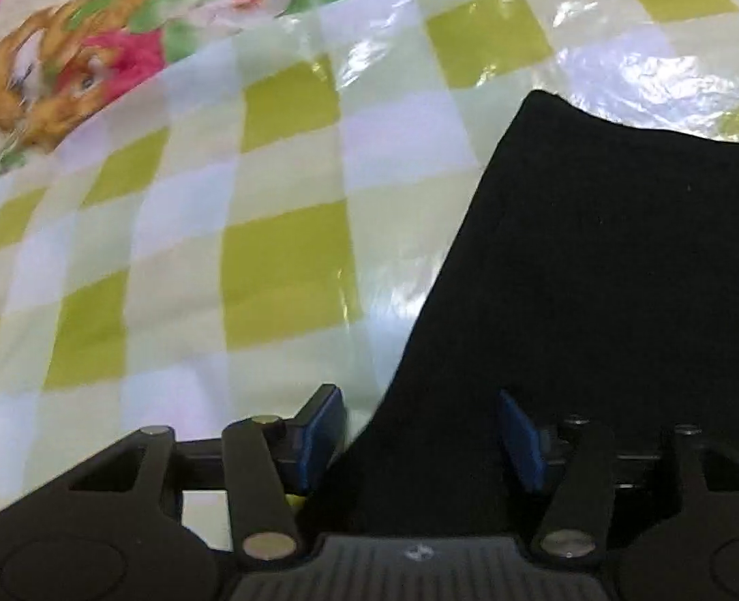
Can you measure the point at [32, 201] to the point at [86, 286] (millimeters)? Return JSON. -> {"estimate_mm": 125}
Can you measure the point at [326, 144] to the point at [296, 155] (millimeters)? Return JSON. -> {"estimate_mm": 15}
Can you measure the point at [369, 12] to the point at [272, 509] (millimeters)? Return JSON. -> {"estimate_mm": 267}
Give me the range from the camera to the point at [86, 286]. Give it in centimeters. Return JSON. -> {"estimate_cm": 22.8}
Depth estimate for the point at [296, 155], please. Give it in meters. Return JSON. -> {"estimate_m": 0.221}
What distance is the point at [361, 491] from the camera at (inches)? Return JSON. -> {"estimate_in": 5.1}
